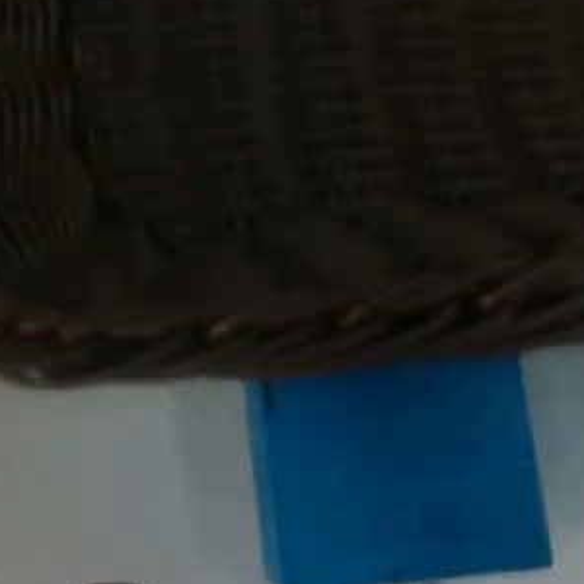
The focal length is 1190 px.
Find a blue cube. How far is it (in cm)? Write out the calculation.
Pixel: (398, 475)
Edges: (382, 366), (411, 582)
Span in the image = √((411 - 382)² + (582 - 366)²) = 218 px
True span ≈ 3.9 cm
Depth = focal length × true span / span in the image = 1190 × 3.9 / 218 = 21.3 cm
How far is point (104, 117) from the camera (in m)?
0.27
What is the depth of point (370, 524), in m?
0.22
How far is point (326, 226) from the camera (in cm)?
26.1
